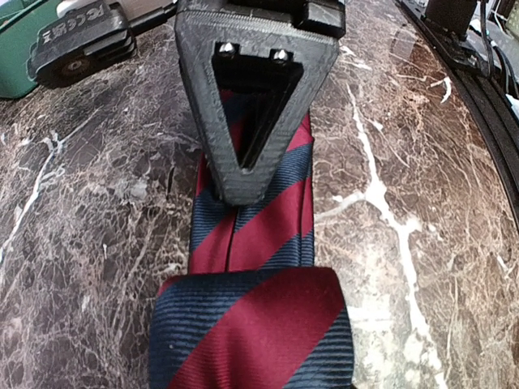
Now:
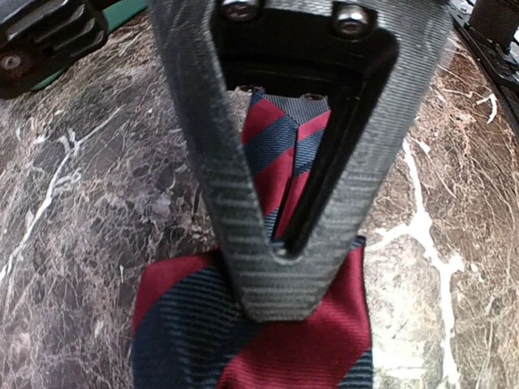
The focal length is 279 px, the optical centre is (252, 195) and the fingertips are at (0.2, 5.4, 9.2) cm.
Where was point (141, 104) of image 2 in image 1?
[117, 105]
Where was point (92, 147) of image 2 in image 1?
[74, 145]
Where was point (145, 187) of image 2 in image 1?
[124, 175]
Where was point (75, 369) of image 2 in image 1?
[64, 345]
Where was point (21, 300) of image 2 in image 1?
[12, 287]
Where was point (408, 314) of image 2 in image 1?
[369, 270]
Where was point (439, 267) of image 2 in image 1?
[396, 227]
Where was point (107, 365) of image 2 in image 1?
[94, 337]
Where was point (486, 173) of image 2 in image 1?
[440, 145]
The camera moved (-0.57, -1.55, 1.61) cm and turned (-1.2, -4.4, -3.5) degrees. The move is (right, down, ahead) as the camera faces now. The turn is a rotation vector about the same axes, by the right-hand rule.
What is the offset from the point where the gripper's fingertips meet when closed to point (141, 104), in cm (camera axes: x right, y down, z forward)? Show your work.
Match in image 1: (117, 105)
Lens distortion: too large to triangulate
Depth: about 18.1 cm
Right of the camera: about -7.9 cm
Down from the camera: about -6.5 cm
Offset = (right, down, depth) - fingertips = (-7.9, -6.5, 18.1) - (0.2, 5.4, 9.2) = (-8.1, -11.9, 8.9) cm
Would the fingertips close on that exact spot? no
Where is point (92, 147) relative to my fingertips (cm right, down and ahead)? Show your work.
Match in image 1: (74, 145)
Lens distortion: too large to triangulate
Depth: about 16.3 cm
Right of the camera: about -10.7 cm
Down from the camera: about -3.2 cm
Offset = (right, down, depth) - fingertips = (-10.7, -3.2, 16.3) - (0.2, 5.4, 9.2) = (-10.9, -8.6, 7.1) cm
Would the fingertips close on that exact spot? no
